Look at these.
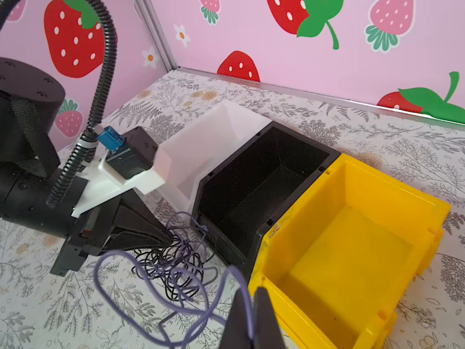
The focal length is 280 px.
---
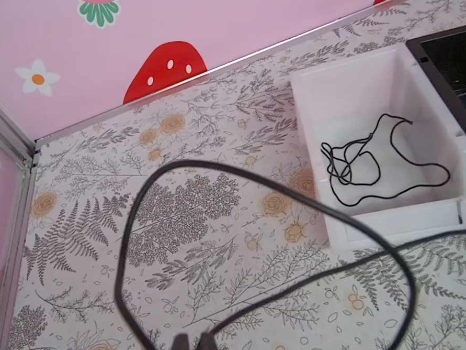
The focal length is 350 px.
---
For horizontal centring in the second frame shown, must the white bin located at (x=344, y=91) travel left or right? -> Left
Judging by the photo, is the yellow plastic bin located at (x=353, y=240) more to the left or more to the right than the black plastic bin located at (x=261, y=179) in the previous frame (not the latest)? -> Right
